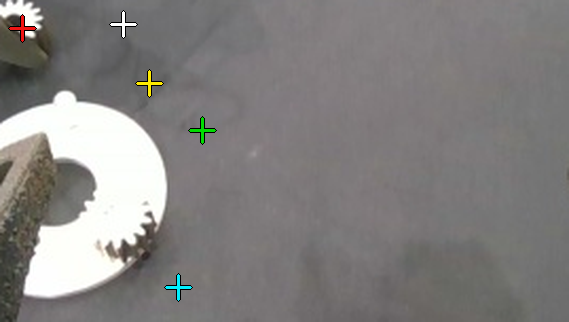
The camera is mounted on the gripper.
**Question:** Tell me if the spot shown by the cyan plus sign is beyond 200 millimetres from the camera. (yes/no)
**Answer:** Yes.

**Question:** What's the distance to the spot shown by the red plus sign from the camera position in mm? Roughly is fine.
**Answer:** ~482 millimetres.

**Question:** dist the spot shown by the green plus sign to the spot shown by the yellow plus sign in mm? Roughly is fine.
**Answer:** ~55 millimetres.

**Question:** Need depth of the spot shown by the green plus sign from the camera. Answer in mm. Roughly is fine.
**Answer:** ~472 millimetres.

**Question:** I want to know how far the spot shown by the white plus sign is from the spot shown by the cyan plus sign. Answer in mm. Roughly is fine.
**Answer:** ~213 millimetres.

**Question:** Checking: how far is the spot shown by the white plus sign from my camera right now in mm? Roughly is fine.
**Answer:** ~515 millimetres.

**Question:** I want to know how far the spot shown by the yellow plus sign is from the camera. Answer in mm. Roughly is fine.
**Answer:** ~489 millimetres.

